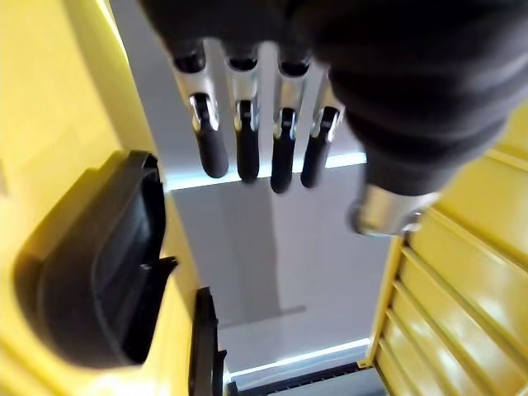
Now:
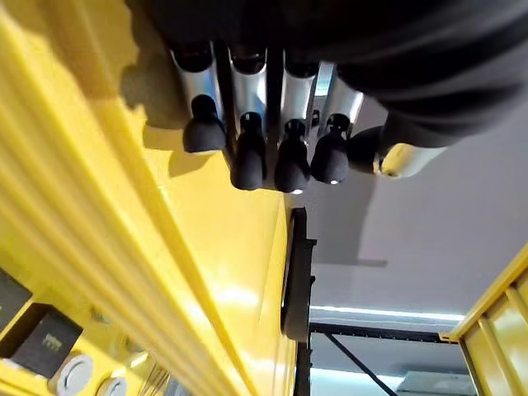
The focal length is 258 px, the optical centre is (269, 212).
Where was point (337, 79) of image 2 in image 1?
on the gripper
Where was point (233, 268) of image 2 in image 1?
out of view
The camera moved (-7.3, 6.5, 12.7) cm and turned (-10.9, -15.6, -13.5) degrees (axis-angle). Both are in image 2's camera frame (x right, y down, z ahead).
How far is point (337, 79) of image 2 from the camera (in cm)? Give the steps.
Same point in image 1: it moves with the camera, so can't triangulate
Depth by eye ~ 8.4 cm
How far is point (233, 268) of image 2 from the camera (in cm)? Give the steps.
Same point in image 1: out of view, so can't triangulate
Depth by eye ~ 15.2 cm
